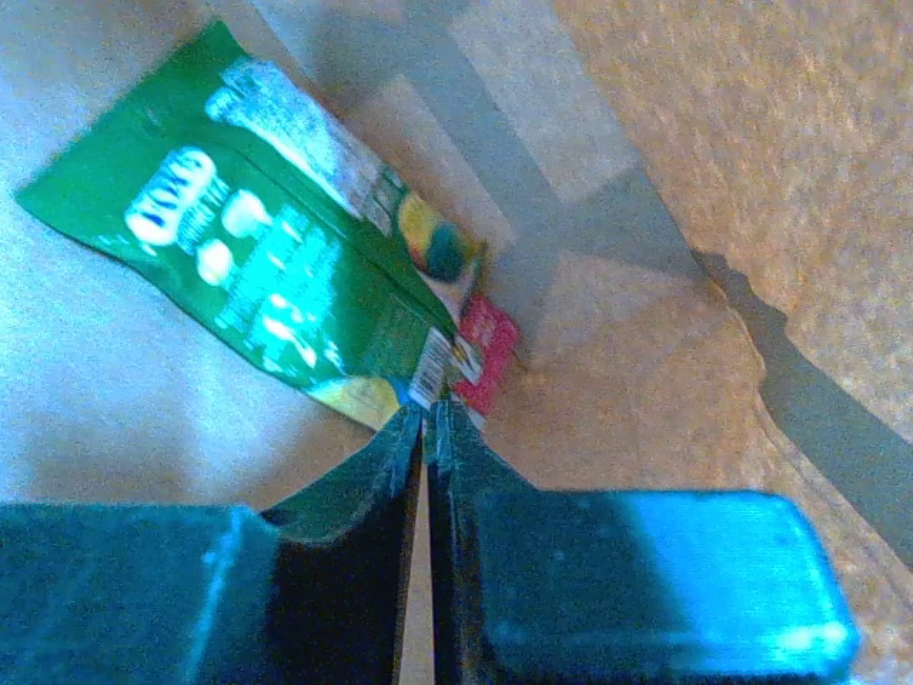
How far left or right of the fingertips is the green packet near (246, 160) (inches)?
3.0 to the left
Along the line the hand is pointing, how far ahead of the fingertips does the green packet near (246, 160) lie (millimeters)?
126
